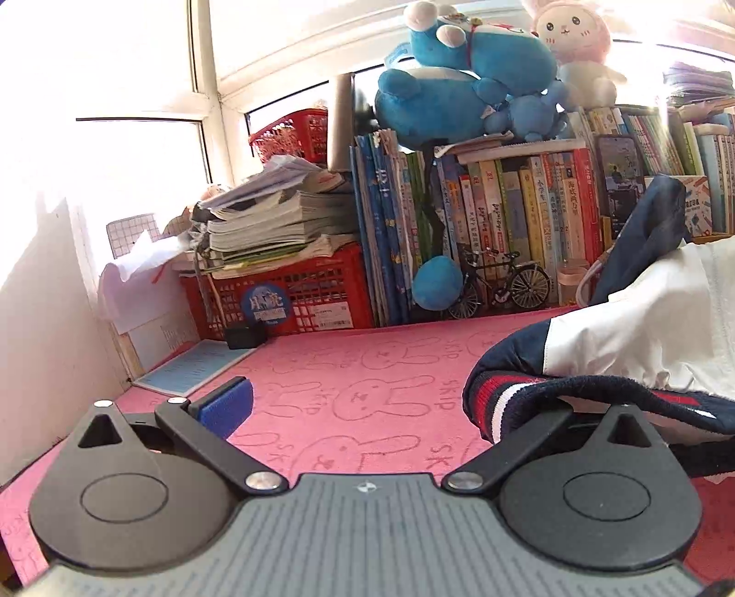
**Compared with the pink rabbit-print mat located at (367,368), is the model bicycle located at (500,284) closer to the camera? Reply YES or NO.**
NO

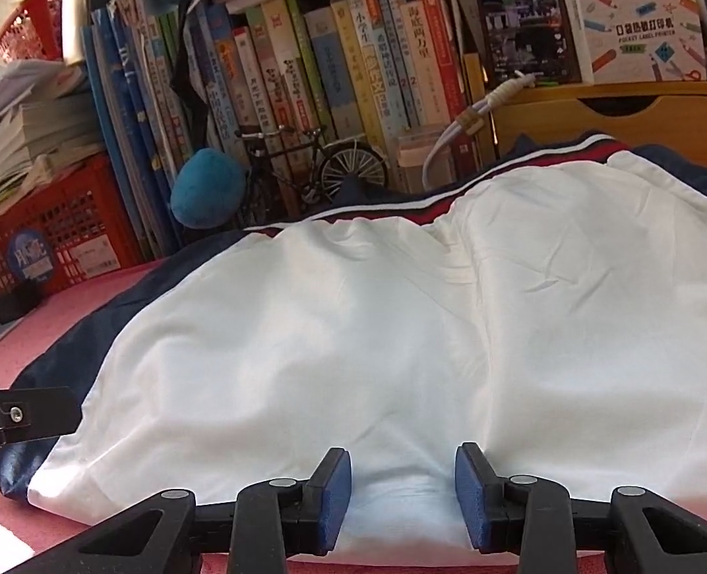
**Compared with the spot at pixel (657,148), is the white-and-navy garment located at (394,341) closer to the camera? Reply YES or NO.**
YES

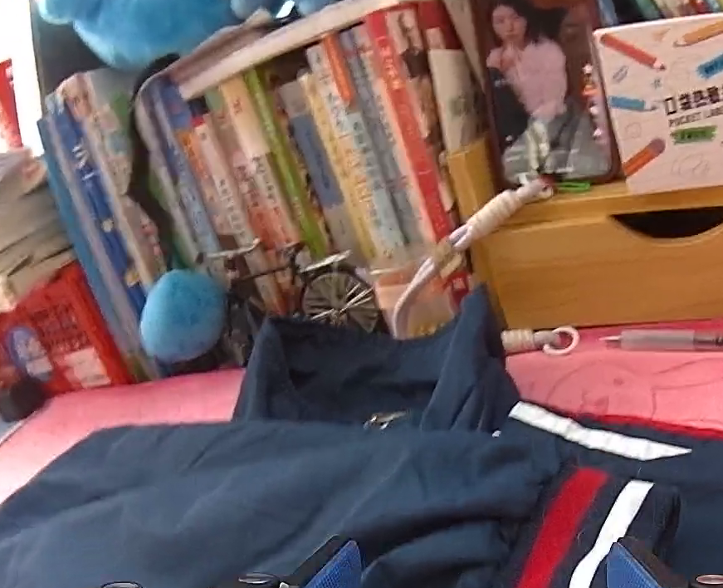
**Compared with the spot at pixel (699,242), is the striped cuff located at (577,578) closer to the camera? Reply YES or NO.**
YES

